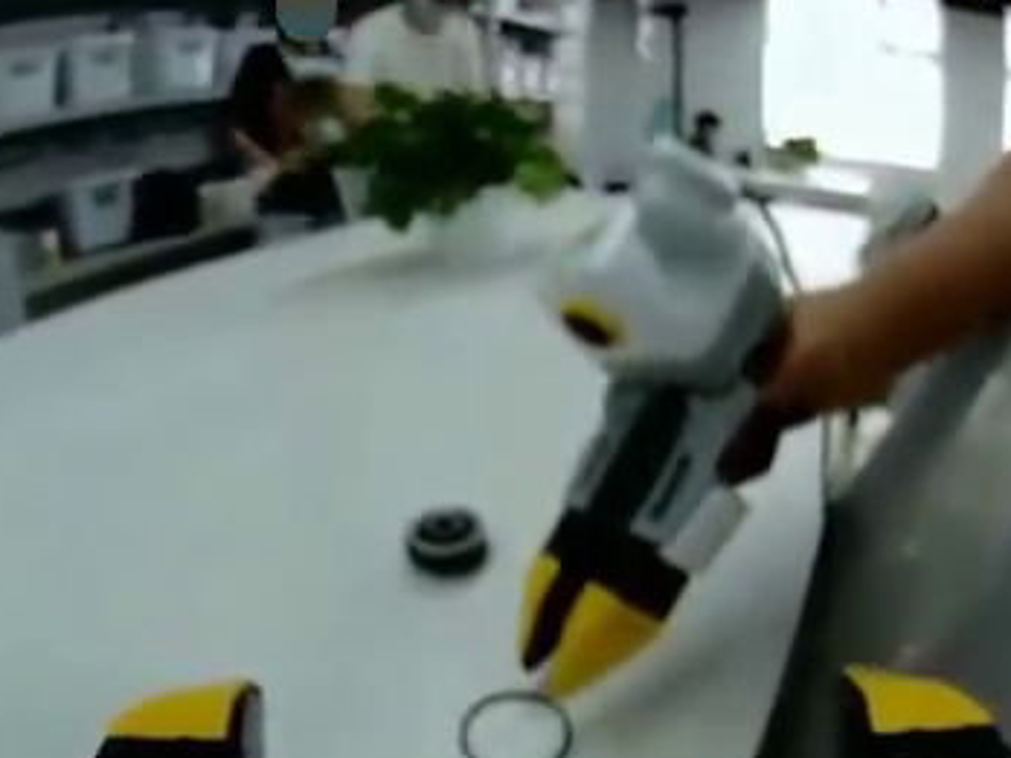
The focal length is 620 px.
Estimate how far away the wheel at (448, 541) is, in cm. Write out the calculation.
Physical size ≈ 4.2 cm
Edge pixels: (405, 541), (486, 541)
Size in pixels = 486 - 405 = 81 px
Distance = focal length * physical size / size in pixels = 620 * 4.2 / 81 = 32.1 cm
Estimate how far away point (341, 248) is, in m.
1.172
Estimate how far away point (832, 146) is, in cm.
439.5
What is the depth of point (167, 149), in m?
2.301
